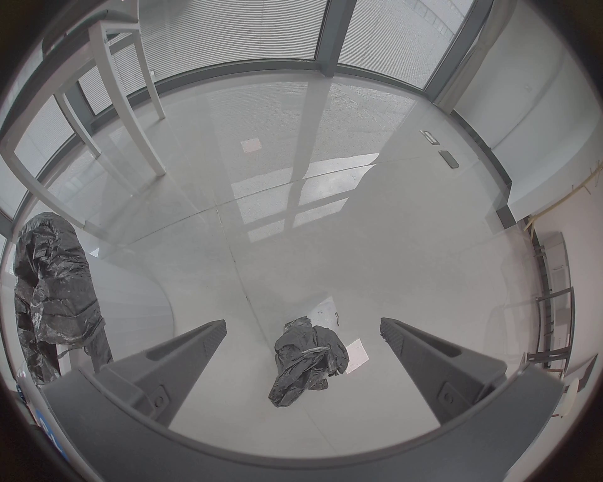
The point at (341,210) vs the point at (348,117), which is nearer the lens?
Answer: Going with the point at (341,210).
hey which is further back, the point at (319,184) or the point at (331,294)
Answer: Probably the point at (319,184).
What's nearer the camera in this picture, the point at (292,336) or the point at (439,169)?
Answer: The point at (292,336), it seems.
